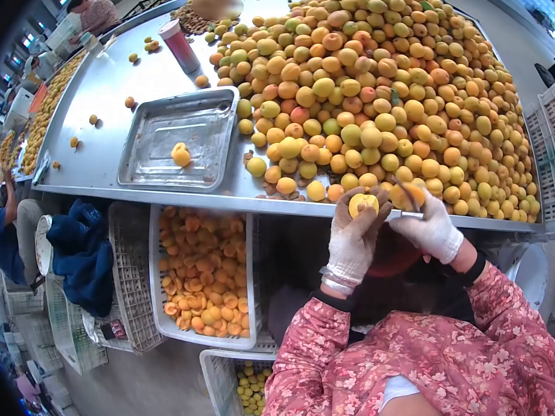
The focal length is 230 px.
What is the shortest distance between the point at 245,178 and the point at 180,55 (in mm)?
447

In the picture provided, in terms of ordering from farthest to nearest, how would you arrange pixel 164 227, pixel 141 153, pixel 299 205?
pixel 164 227
pixel 141 153
pixel 299 205

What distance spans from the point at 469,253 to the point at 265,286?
627mm

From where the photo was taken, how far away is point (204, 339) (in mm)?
576

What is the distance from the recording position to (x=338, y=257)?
32.1 centimetres

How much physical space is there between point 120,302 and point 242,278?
16.76 inches

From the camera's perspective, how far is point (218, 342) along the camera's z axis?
55.6 cm

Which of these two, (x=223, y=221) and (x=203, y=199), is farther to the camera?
(x=223, y=221)

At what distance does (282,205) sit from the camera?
42.5 cm

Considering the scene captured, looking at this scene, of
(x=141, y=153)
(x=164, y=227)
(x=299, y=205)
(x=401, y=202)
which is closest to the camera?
(x=401, y=202)

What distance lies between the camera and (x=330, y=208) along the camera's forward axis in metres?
0.422

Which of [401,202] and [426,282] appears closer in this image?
[401,202]

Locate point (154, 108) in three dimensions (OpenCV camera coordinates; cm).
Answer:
(-37.2, -28.9, 54.4)

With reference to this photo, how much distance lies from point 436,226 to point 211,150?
0.485 metres

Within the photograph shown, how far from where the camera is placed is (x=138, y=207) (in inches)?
29.59

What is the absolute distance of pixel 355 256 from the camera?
1.021 feet

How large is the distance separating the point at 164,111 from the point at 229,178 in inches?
11.77

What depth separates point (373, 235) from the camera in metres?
0.343

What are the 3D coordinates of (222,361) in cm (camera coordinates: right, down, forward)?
(-21.7, 54.5, 65.1)

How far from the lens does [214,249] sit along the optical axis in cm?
65.9

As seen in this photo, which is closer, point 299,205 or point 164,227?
point 299,205

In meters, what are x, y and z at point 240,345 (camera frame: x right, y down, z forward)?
(-0.115, 0.377, 0.534)

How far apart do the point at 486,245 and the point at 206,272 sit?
117.0 centimetres
